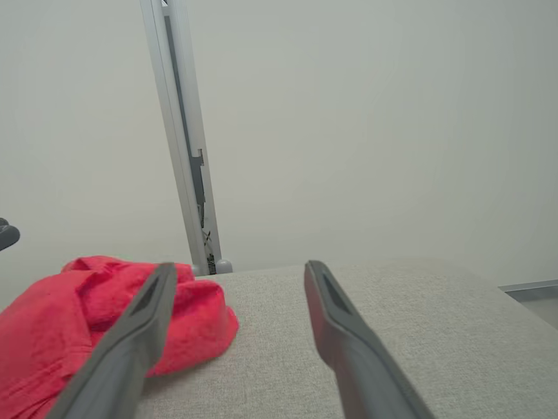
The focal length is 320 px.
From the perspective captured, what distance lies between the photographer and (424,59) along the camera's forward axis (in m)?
0.665

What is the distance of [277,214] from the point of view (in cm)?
73.3

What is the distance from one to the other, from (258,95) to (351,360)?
0.626m

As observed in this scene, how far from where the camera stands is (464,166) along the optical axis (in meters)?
0.757

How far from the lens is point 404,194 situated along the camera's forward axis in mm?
760

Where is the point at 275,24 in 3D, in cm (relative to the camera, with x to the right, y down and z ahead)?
(-0.9, -34.3, 60.2)

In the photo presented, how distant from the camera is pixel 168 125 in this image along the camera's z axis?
62.3cm

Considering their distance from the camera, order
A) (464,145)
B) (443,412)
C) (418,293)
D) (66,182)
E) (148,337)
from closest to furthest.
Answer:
(148,337), (443,412), (418,293), (66,182), (464,145)

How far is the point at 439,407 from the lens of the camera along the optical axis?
0.238 meters

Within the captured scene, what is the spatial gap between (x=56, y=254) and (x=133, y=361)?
746 millimetres

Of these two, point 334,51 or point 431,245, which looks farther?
point 431,245

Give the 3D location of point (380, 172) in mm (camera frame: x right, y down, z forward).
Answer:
(216, -80, 733)

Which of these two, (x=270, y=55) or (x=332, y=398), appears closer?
(x=332, y=398)

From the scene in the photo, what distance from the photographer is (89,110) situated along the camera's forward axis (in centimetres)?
57.9

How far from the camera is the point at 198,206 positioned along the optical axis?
0.700 metres

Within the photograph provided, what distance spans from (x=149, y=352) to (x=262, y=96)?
2.044ft

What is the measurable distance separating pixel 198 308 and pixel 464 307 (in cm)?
27.8

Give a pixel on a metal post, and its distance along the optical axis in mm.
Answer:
(177, 127), 630 mm
